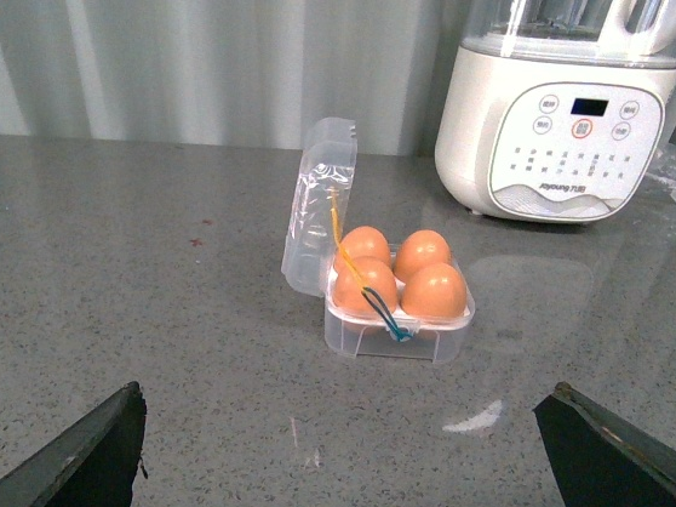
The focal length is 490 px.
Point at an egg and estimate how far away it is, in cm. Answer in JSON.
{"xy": [424, 249], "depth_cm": 34.6}
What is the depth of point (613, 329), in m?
0.371
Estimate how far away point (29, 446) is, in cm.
25.3
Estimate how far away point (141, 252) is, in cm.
44.1
